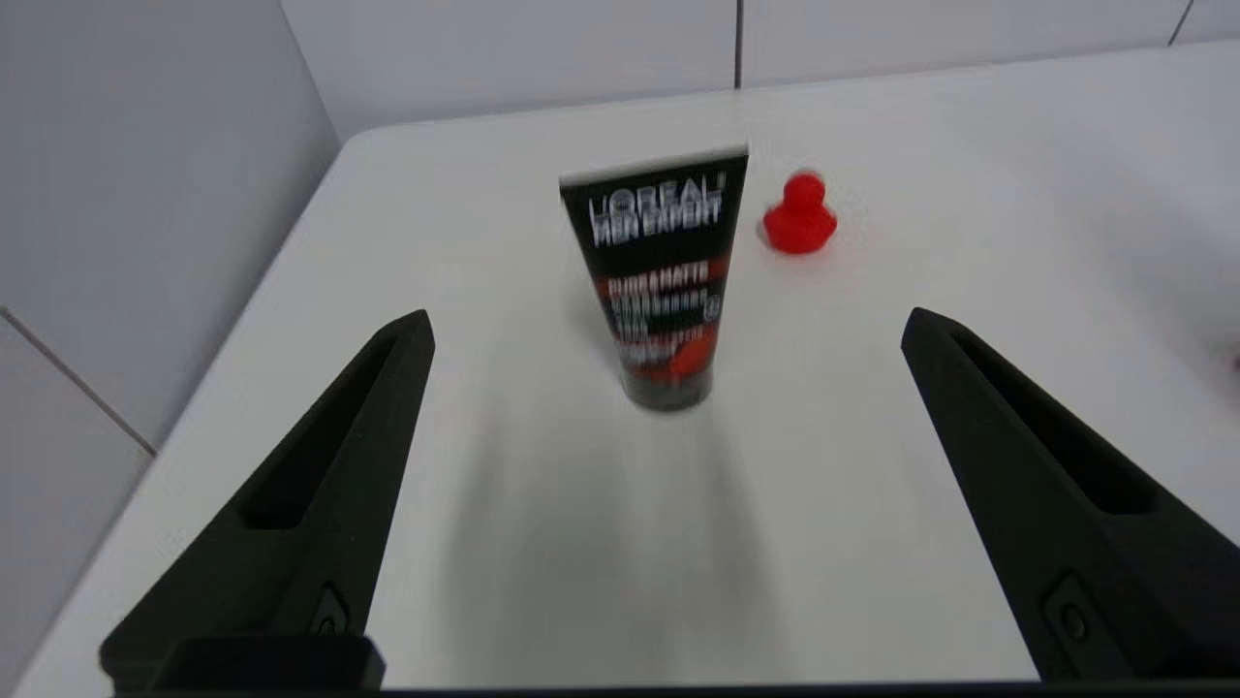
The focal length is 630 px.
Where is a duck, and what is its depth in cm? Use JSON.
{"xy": [800, 214], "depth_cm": 39.5}
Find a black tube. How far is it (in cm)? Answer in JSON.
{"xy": [663, 281], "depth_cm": 27.2}
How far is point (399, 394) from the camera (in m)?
0.101
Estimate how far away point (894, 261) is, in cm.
39.5
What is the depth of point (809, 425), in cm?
31.1
